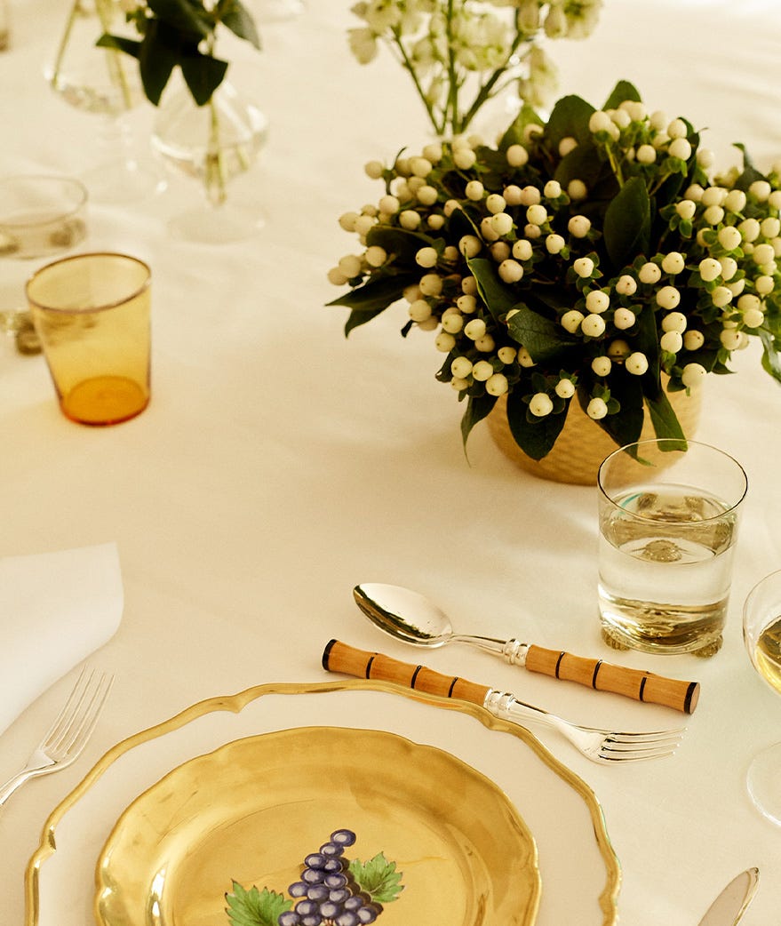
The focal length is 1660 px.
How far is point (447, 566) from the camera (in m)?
0.845
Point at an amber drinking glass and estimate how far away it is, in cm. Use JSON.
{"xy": [95, 334], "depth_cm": 93.4}
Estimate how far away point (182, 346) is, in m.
1.032
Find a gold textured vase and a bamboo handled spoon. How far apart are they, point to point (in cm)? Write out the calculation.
Gold textured vase: at (583, 440), depth: about 86.2 cm
Bamboo handled spoon: at (533, 658), depth: about 77.5 cm
Gap across the image: about 10.8 cm
Depth gap = 86.2 - 77.5 = 8.7 cm
Distance = sqrt(gap across the image^2 + depth gap^2) = sqrt(10.8^2 + 8.7^2) = 13.9 cm
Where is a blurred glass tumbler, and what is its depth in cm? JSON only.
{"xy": [666, 545], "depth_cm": 77.1}
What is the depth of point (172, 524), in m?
0.885
